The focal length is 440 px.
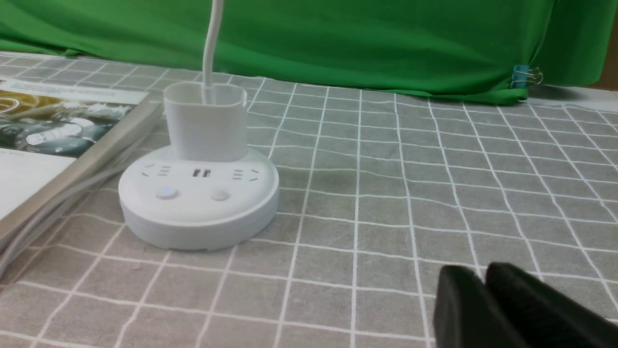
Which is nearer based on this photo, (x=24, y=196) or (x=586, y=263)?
(x=24, y=196)

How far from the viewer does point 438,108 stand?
617 millimetres

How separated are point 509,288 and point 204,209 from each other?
27.9 cm

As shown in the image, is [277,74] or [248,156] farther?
[277,74]

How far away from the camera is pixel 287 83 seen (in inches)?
25.82

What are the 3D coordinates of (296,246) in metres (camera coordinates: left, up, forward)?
(0.018, -0.053, 0.359)

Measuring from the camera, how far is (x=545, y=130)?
23.01 inches

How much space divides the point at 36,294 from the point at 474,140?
47.2 cm

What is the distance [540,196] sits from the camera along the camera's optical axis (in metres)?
0.448

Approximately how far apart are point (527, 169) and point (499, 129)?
0.099m

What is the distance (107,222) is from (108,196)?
37mm

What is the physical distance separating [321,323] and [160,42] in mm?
523

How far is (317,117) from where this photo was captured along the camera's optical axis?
0.563m

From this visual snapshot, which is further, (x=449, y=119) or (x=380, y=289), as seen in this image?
(x=449, y=119)

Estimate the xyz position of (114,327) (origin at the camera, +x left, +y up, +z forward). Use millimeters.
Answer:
(131, -93, 283)

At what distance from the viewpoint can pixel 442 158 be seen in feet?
1.633

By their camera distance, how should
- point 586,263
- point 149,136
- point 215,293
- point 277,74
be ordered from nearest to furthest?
point 215,293, point 586,263, point 149,136, point 277,74

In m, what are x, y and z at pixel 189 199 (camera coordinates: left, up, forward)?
(0.102, -0.014, 0.351)

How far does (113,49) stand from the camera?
0.663 metres

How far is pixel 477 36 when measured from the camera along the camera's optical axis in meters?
0.620

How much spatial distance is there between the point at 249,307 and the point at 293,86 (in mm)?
414

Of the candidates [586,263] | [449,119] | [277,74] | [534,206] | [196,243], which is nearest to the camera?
[196,243]

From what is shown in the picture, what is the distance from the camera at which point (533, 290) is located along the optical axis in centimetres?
9.4
